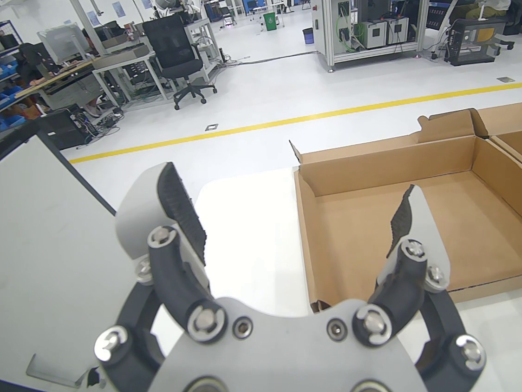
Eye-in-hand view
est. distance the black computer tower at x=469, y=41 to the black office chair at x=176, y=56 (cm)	356
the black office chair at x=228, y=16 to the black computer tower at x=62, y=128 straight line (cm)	512
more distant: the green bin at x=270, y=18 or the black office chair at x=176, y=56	green bin
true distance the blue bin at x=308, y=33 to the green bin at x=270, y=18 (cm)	211
